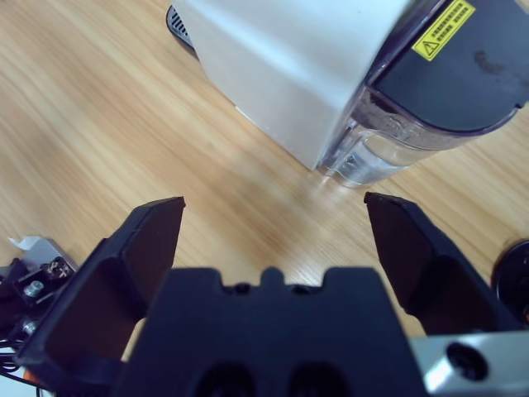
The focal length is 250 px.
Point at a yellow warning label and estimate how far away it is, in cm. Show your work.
Location: (445, 31)
Opposite edges: (434, 21), (452, 36)
Apparent span = √((452 − 434)² + (36 − 21)²) = 23 px
Physical span ≈ 1.2 cm
Distance from the camera = focal length × physical span ÷ apparent span = 250 × 1.2 ÷ 23 = 13.0 cm
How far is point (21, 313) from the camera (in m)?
0.236
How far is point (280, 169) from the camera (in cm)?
29.5
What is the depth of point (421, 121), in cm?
12.4
